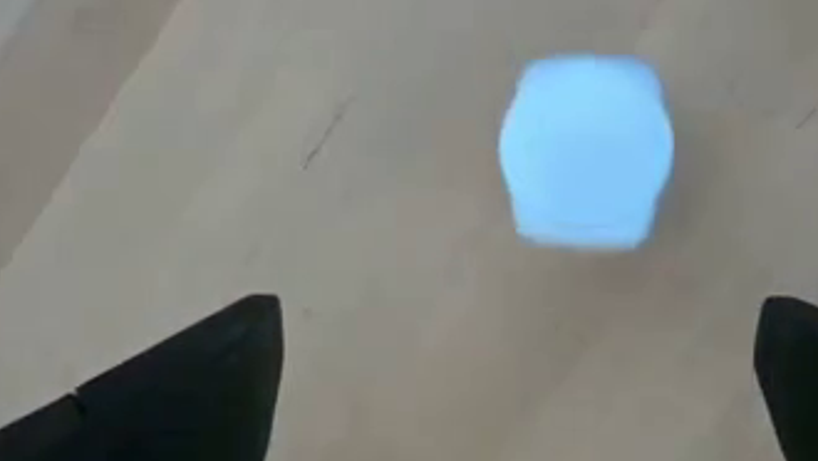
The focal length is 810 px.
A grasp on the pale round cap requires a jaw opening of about thirty-nine millimetres.
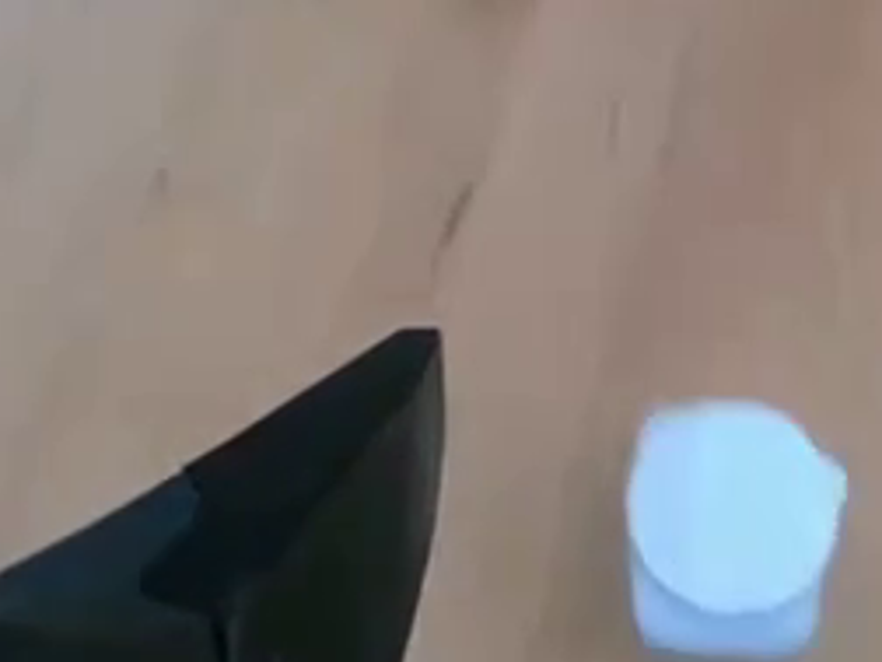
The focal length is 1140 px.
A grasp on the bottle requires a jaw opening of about thirty-nine millimetres.
